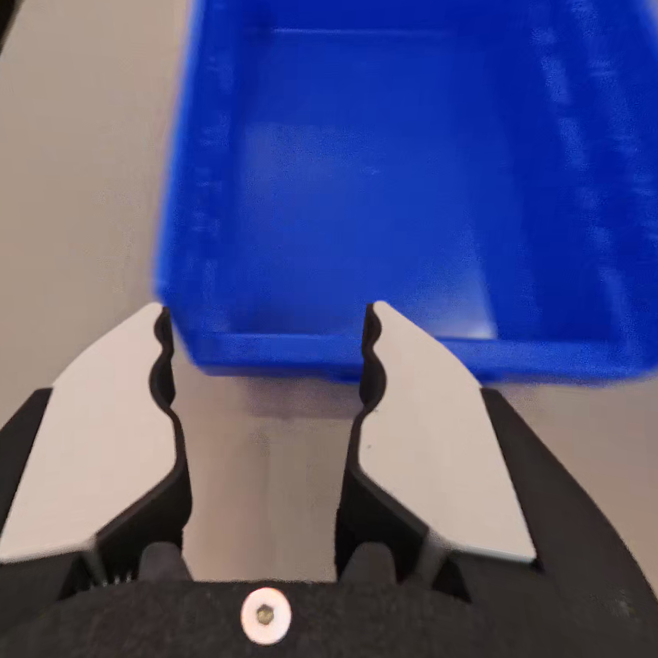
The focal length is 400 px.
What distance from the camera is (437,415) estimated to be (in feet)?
0.283

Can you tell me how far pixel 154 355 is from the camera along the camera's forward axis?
94 millimetres

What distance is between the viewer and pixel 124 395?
0.268 feet

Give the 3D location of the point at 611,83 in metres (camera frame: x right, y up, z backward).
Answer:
(0.134, 0.119, -0.222)

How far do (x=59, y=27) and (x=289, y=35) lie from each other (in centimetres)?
18.4

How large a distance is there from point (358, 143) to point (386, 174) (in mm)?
31

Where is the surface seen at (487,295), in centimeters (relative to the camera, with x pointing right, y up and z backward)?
(9.2, 1.9, -26.2)

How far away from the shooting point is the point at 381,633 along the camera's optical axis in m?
0.048

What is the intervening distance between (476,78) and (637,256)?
0.641 feet

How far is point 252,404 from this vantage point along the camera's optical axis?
223 millimetres

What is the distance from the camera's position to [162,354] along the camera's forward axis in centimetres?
9.5

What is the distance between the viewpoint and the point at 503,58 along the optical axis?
31.0 cm

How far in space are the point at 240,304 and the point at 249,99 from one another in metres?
0.162

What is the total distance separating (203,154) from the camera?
0.602 feet

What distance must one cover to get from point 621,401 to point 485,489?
8.85 inches

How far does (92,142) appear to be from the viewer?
26.7cm

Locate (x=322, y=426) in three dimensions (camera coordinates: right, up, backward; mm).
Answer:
(-6, -54, -224)

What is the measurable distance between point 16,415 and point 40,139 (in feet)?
0.924
